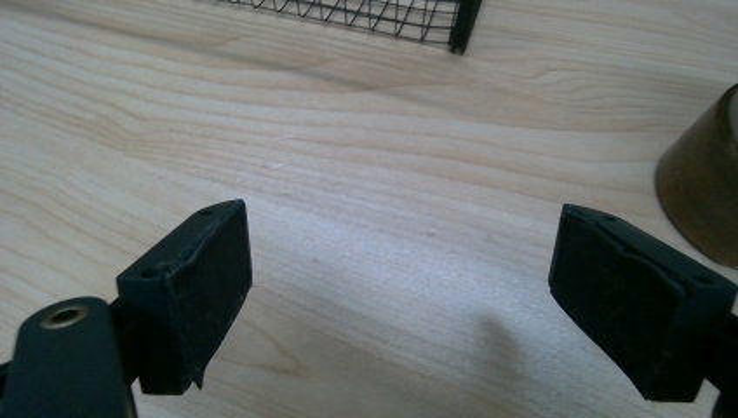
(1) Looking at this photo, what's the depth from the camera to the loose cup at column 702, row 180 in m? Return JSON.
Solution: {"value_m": 0.121}
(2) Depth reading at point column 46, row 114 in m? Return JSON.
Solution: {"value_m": 0.165}
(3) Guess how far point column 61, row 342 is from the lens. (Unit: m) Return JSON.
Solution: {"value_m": 0.053}
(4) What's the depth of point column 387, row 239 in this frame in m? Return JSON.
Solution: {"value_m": 0.131}
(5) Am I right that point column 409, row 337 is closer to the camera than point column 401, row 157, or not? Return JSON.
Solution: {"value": true}
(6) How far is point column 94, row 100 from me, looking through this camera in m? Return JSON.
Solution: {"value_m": 0.169}
